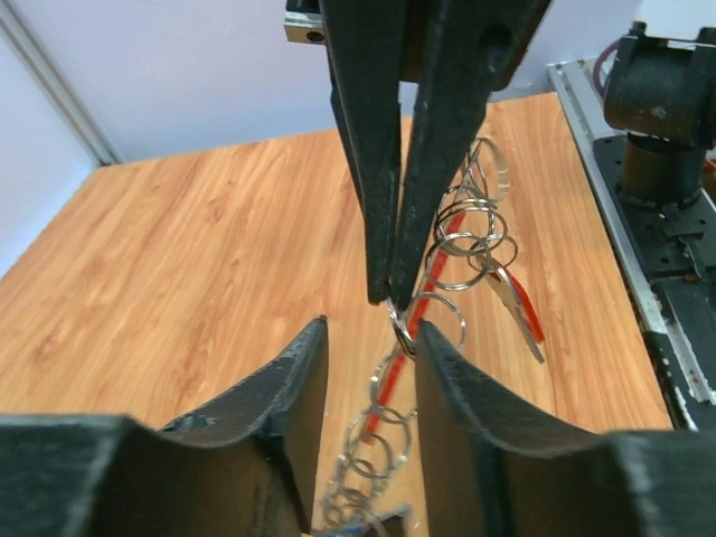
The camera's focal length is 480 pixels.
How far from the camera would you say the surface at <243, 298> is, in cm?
48 centimetres

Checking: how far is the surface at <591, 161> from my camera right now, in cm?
49 centimetres

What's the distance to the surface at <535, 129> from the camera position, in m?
0.56 metres

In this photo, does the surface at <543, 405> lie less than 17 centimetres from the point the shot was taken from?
No

